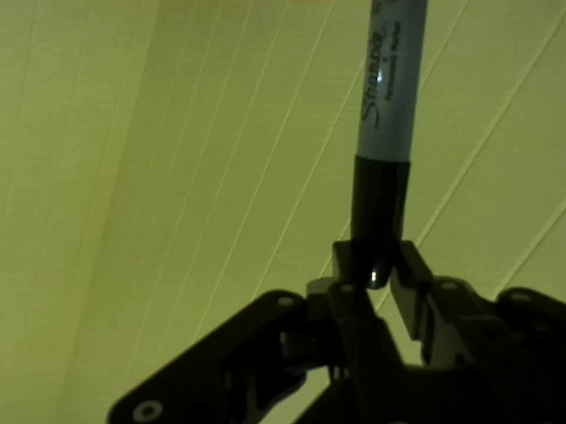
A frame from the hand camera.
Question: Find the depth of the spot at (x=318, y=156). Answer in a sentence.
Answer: The spot at (x=318, y=156) is at a depth of 45.9 cm.

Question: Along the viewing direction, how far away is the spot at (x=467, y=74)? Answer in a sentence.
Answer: The camera's distance to the spot at (x=467, y=74) comes out to 33.6 cm.

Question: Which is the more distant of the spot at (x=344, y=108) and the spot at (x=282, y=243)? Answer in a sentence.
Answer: Seen from the camera, of the spot at (x=344, y=108) and the spot at (x=282, y=243) the further one is the spot at (x=282, y=243).

